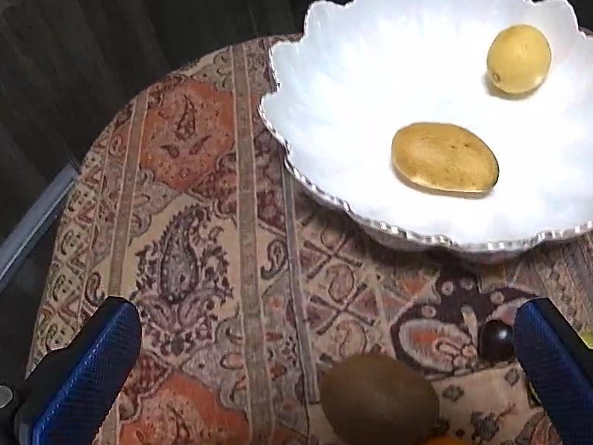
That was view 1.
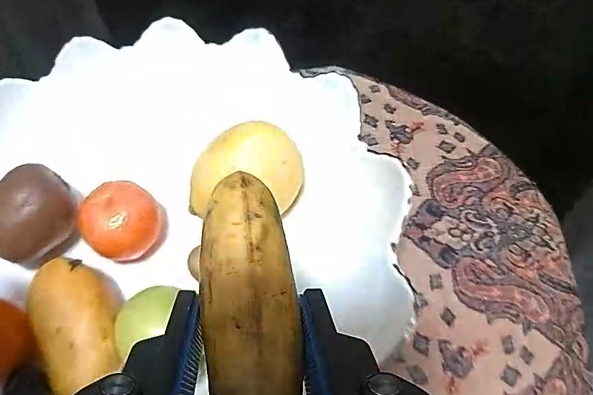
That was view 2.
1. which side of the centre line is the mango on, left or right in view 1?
right
